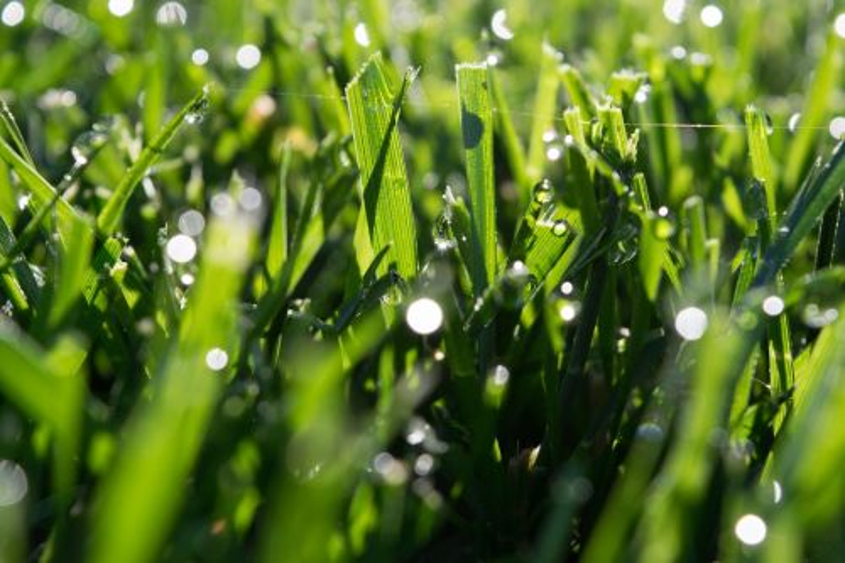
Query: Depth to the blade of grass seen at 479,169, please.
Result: 16.0 cm
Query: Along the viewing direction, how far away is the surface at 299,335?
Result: 15.2 cm
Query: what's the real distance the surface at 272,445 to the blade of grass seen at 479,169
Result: 4.1 cm
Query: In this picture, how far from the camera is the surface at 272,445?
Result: 13.1 cm
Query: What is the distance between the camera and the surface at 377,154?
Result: 16.0 cm
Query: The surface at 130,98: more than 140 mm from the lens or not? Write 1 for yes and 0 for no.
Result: 1
